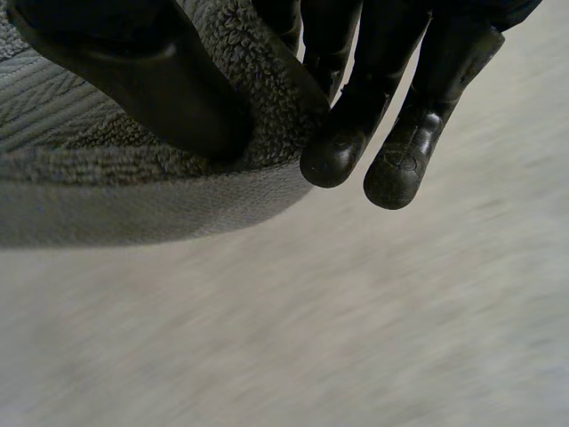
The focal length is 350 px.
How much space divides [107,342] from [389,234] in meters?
0.43

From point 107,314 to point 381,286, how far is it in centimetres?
39.5

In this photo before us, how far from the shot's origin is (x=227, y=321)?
501 mm

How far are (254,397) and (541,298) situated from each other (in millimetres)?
467

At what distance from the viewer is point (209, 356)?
495 mm

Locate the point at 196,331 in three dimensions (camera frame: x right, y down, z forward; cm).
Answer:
(-12.1, 17.1, 49.5)

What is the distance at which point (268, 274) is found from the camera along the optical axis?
1.675ft

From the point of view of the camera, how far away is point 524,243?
0.54 metres

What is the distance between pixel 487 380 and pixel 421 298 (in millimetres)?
165

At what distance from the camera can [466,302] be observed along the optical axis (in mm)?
534

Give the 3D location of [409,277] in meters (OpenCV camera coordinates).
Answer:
(0.194, 0.102, 0.529)

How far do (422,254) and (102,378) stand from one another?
0.49m

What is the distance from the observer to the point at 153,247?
49.4 centimetres

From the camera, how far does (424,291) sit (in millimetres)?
530

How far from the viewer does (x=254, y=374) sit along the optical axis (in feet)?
1.64

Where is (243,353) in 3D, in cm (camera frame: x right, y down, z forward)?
(-5.5, 20.5, 50.1)

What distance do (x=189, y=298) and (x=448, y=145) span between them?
1.478 ft

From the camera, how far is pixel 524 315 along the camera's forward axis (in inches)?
21.32
